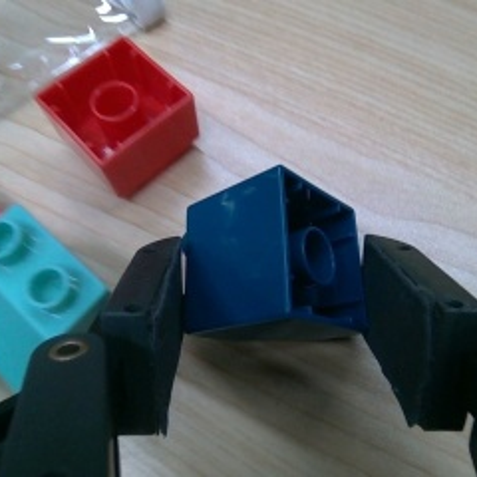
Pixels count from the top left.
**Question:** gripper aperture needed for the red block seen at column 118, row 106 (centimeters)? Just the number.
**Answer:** 3.6

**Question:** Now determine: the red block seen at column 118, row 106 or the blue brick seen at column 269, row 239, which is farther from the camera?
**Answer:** red block

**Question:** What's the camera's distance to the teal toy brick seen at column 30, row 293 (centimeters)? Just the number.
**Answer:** 8.9

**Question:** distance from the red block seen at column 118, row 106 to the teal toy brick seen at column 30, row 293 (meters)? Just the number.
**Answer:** 0.060

